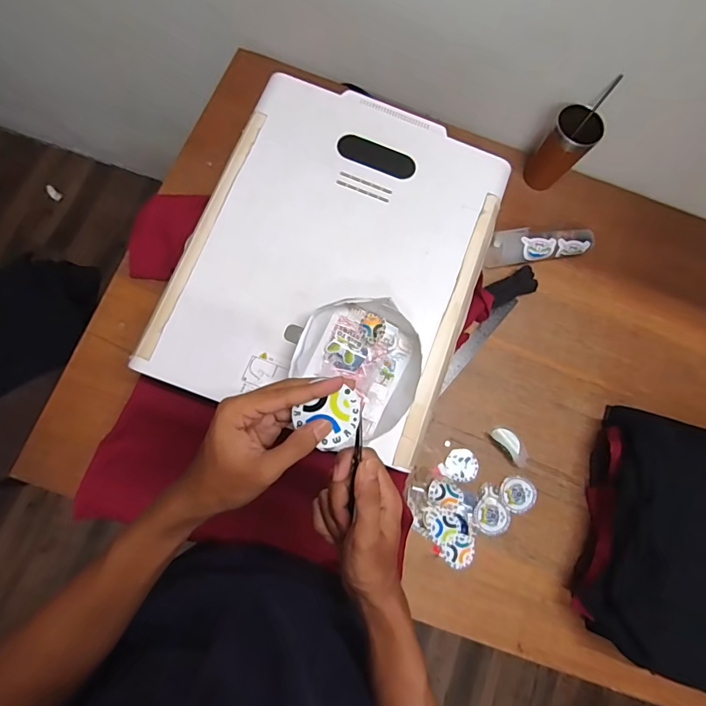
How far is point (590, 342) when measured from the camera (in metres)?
0.81

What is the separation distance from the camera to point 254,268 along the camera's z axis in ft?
1.96

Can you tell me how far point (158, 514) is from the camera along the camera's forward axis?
342 millimetres

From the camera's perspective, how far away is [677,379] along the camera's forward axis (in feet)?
2.59

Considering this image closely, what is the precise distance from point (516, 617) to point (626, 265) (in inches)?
26.48

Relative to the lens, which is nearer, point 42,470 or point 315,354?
point 315,354

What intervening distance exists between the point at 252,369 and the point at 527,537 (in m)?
0.53

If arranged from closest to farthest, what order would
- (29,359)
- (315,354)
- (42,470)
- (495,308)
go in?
1. (315,354)
2. (42,470)
3. (495,308)
4. (29,359)

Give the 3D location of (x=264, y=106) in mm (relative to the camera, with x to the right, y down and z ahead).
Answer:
(-136, -377, 663)

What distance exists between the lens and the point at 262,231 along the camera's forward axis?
612 mm

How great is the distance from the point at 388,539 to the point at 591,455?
22.01 inches

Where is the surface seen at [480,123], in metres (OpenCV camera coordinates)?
(0.299, -0.536, 1.010)

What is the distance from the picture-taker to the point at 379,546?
35.4 centimetres

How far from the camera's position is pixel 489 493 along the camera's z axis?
73.3cm

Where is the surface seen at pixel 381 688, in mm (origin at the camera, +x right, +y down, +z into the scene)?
(24, 283, 365)

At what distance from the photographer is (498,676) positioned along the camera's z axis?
1.39 meters

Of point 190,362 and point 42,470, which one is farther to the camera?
point 42,470

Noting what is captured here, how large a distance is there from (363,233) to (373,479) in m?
0.39

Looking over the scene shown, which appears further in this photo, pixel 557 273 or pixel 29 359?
pixel 29 359

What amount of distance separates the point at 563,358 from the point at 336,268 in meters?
0.47

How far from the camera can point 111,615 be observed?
1.119 ft

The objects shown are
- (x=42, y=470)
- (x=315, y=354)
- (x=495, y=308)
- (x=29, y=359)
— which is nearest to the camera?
(x=315, y=354)

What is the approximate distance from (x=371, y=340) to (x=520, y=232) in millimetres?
421
